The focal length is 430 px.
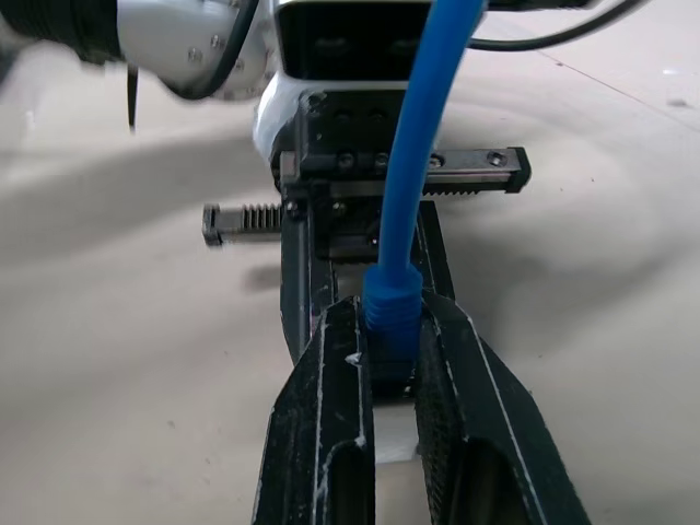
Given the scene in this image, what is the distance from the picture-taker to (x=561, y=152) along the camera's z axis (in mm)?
212

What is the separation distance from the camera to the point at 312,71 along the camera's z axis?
11.7 cm

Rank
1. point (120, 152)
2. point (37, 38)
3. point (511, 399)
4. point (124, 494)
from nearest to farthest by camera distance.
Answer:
point (511, 399) → point (124, 494) → point (37, 38) → point (120, 152)

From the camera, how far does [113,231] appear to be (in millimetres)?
190

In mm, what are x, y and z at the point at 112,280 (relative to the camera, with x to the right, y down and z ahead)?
(-90, 7, 167)

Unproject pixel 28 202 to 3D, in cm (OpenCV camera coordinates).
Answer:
(-15.5, -2.9, 21.0)

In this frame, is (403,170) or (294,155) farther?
(294,155)

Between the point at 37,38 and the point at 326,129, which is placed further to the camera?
the point at 37,38

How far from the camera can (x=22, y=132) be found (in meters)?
0.261

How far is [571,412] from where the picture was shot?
11.8 centimetres

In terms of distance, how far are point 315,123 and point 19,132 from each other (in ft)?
0.803

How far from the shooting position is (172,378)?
132mm

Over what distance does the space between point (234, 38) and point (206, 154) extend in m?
0.071

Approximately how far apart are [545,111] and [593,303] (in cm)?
14.2

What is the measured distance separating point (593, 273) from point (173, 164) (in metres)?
0.201

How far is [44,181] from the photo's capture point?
0.734ft

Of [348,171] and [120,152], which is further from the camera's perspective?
[120,152]

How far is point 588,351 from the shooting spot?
13.2 centimetres

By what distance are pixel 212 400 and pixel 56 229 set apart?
0.129m

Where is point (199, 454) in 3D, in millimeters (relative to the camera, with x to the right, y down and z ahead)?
(-39, 51, 114)

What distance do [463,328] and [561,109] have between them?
22.0 centimetres

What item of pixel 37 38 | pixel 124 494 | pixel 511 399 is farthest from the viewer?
pixel 37 38

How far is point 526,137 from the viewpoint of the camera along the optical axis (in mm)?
222
